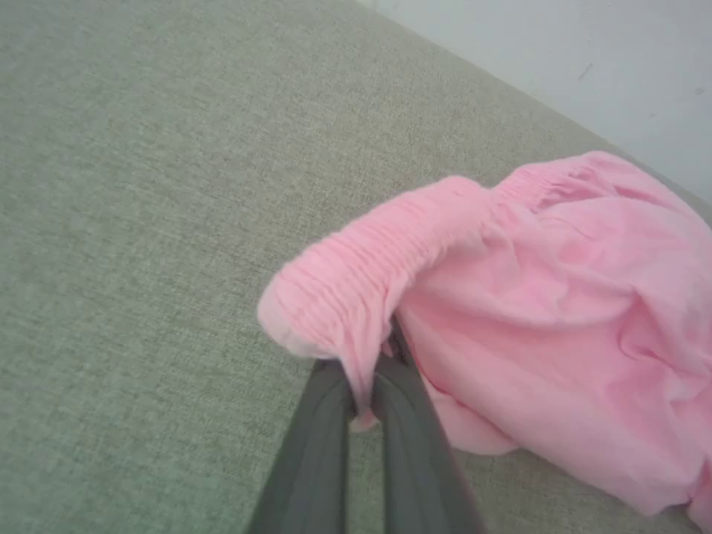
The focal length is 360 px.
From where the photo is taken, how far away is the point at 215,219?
0.144 metres

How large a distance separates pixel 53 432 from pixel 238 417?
49 mm

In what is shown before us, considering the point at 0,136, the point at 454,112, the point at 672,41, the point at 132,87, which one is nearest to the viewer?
the point at 0,136

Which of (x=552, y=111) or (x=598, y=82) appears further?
(x=598, y=82)

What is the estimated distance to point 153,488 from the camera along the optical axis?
10.0 centimetres

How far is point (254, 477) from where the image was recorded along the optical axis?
0.107m

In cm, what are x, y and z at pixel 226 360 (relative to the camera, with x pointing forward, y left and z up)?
(12.0, 4.2, -3.1)

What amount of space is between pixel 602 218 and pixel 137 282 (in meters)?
0.187

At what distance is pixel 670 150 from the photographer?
0.459m

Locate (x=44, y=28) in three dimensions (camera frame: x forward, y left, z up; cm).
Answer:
(17.2, 14.4, 11.1)

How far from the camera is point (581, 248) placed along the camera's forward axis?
151 millimetres

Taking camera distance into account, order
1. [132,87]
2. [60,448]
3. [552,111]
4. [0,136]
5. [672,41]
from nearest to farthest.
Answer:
[60,448], [0,136], [132,87], [552,111], [672,41]

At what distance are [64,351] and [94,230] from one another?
0.140 feet

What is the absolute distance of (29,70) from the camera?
15.6 cm

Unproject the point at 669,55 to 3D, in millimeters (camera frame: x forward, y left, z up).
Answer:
(380, -353, 241)

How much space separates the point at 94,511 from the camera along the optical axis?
0.310 ft

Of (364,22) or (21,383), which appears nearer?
(21,383)

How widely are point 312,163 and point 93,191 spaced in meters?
0.086

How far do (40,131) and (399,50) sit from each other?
0.735 ft

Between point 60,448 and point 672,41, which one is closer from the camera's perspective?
point 60,448

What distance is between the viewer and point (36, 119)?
144 millimetres

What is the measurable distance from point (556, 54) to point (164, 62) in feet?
1.427

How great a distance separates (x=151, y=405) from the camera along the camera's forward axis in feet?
0.358
